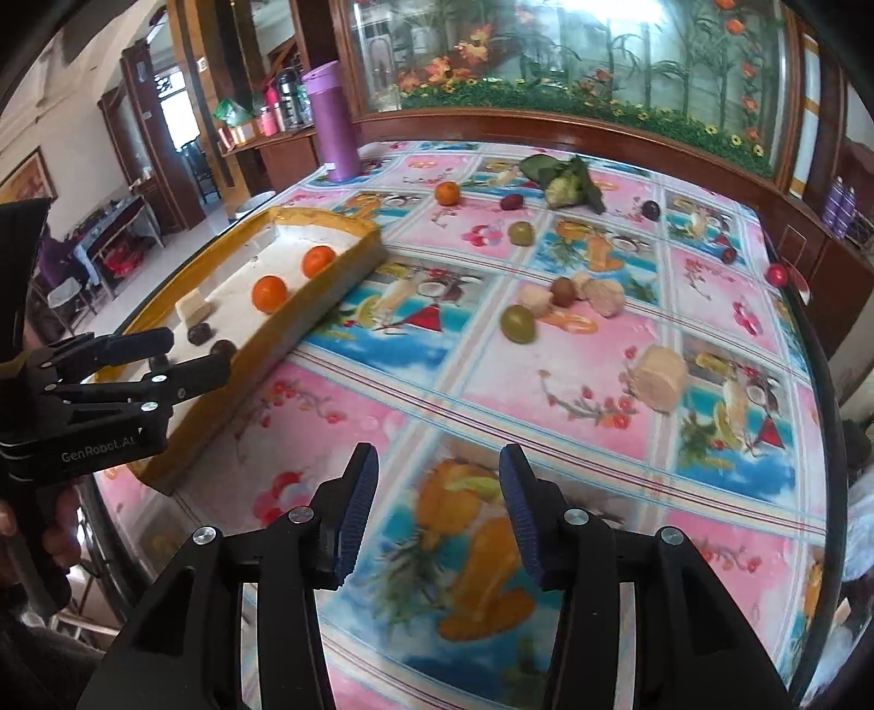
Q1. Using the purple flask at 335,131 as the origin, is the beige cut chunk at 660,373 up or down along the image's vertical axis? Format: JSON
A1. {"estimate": "down"}

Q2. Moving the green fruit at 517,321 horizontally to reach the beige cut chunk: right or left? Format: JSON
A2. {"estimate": "right"}

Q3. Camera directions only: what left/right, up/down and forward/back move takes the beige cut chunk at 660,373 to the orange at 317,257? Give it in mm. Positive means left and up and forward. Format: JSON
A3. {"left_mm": 237, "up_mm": 102, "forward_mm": 117}

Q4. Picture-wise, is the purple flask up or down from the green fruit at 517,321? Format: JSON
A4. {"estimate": "up"}

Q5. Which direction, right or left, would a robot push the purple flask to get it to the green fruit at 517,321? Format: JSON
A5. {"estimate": "right"}

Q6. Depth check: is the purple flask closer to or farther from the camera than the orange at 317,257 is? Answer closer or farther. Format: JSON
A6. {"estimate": "farther"}

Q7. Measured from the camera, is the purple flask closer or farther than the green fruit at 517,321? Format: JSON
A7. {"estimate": "farther"}

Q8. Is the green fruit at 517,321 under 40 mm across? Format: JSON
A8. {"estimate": true}

